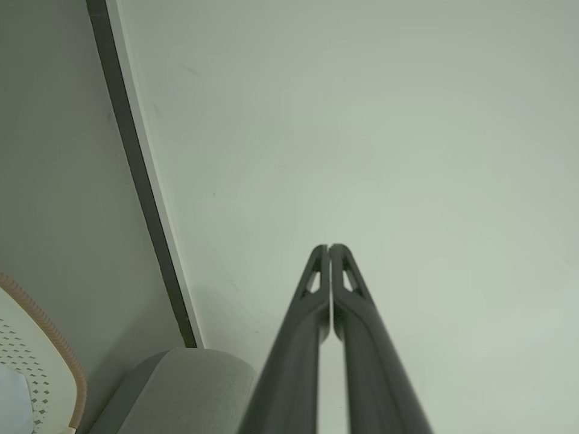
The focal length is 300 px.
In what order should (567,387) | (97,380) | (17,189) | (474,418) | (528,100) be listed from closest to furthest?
1. (17,189)
2. (528,100)
3. (97,380)
4. (567,387)
5. (474,418)

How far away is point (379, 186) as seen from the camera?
700 mm

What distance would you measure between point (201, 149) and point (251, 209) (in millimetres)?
182

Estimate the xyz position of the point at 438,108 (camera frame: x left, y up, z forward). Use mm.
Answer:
(-322, 235, 610)

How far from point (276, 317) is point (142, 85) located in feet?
2.304

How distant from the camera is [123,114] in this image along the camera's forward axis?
0.708 meters

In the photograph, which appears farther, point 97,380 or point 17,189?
point 97,380

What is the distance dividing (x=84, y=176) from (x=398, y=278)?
78.4 centimetres

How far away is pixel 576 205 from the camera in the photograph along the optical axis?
0.642m

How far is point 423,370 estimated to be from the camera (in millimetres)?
939

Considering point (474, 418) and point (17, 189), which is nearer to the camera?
point (17, 189)

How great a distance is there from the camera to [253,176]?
0.735 meters

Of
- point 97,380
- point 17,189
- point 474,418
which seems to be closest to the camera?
point 17,189

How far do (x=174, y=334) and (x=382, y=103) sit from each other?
0.905 metres

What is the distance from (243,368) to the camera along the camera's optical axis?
2.343 feet

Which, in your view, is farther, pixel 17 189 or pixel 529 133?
pixel 529 133

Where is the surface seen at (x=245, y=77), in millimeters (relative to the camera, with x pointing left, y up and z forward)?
(90, 294, 643)

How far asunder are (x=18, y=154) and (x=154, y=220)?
345 mm

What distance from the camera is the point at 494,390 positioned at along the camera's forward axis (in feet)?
3.077

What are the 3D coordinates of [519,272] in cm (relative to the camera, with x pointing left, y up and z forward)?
(-64.5, -15.6, 74.1)

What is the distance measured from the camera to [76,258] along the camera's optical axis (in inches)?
24.14

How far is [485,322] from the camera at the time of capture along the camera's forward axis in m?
0.822

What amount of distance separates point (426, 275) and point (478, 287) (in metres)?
0.160
